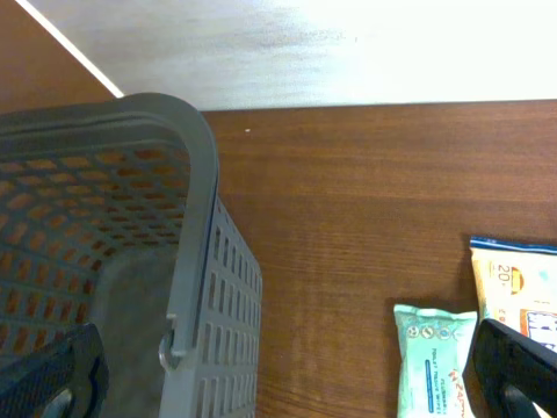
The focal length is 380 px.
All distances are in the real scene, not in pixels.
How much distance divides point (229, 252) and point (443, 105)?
1.304ft

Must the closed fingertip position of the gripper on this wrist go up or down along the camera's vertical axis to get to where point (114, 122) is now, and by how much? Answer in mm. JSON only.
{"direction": "up", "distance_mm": 96}

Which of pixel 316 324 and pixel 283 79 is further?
pixel 283 79

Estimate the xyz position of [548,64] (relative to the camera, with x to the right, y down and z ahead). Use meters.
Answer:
(0.329, -0.177, 0.444)

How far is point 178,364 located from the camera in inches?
7.83

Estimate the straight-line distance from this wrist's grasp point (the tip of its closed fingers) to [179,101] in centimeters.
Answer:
20.8

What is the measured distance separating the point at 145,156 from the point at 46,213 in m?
0.181

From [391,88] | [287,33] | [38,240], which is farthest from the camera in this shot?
[391,88]

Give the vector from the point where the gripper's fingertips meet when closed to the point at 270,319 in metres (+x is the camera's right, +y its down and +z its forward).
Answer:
(-0.012, 0.105, 0.377)

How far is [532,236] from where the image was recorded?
0.432 metres

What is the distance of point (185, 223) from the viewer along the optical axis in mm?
219

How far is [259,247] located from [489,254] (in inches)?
11.13

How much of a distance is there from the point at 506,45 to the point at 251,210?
0.380m

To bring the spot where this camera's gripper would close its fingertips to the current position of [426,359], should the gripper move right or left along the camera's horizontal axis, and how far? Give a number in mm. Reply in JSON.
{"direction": "right", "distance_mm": 151}

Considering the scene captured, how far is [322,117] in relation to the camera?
0.574 metres

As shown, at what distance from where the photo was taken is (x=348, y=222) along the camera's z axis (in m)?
0.497

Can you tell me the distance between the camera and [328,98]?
564 mm

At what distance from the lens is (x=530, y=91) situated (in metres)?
0.486

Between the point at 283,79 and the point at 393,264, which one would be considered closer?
the point at 393,264

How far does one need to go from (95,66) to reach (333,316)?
1.668 feet

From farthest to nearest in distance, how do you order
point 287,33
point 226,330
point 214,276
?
point 287,33 > point 226,330 > point 214,276

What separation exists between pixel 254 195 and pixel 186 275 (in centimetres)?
34.8

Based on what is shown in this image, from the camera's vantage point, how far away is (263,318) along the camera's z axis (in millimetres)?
475

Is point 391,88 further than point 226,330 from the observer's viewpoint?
Yes

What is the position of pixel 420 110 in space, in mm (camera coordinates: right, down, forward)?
(205, -141, 534)

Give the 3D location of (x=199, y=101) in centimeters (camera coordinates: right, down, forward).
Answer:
(-13.0, -17.7, 62.4)

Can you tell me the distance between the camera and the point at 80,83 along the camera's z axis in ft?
1.894
